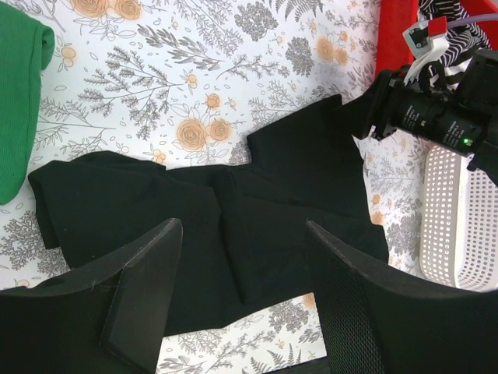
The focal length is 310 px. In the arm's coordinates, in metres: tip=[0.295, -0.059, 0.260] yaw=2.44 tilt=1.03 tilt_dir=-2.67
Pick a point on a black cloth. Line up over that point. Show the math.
Black cloth: at (244, 214)
Going straight down, the gripper lands at: (137, 212)
Error right in the picture ≈ 0.139 m
Error up in the picture ≈ -0.005 m
Picture right, in the arm's axes = (cos(yaw), sin(yaw)) = (cos(2.44), sin(2.44)) = (-0.764, 0.645)
Picture up, in the arm's axes = (-sin(yaw), cos(yaw)) = (-0.645, -0.764)
Move = error right · picture right + error up · picture up = 0.139 · (-0.764, 0.645) + (-0.005) · (-0.645, -0.764) = (-0.103, 0.093) m
New position = tip + move = (0.295, -0.059) + (-0.103, 0.093) = (0.192, 0.034) m
Length of the move = √((-0.103)² + 0.093²) = 0.139 m
Already lined up (within 0.02 m)? 0.139 ≥ 0.02, so no
